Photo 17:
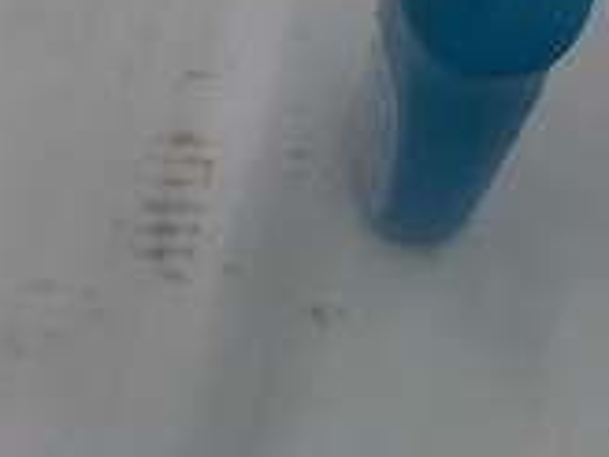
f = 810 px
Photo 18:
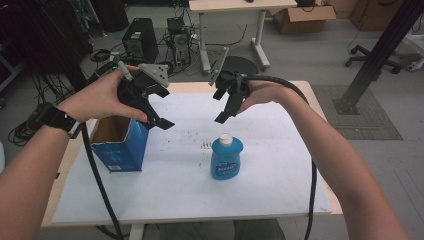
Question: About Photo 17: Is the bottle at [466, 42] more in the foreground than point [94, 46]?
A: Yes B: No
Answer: A

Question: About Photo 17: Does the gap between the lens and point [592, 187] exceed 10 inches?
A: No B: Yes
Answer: B

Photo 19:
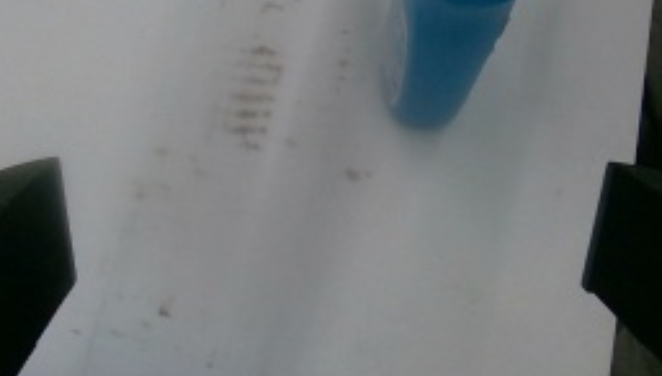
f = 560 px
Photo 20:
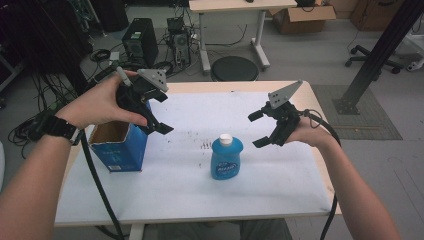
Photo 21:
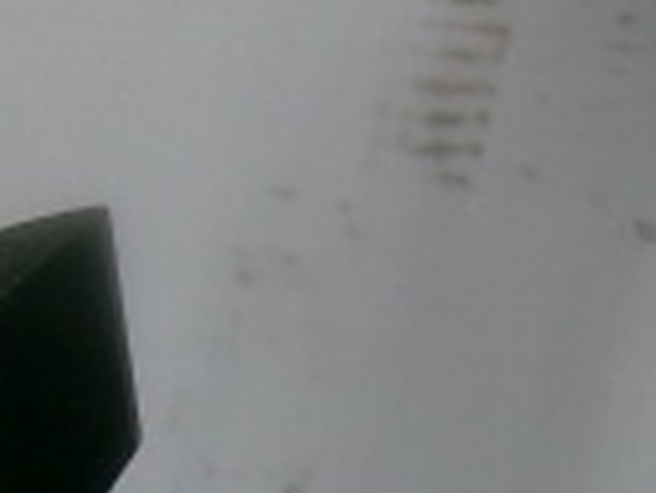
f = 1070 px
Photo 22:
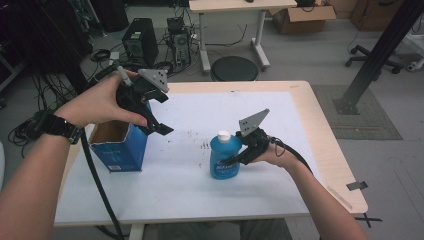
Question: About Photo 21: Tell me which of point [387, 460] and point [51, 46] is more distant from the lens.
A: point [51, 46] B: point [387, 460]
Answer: A

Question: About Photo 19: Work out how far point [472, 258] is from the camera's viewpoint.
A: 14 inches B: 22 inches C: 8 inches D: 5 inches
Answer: A

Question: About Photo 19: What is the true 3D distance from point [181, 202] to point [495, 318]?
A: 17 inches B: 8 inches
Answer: B

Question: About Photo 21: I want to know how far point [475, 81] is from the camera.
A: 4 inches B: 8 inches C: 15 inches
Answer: C

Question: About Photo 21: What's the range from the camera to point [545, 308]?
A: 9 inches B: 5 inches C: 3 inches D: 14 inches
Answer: D

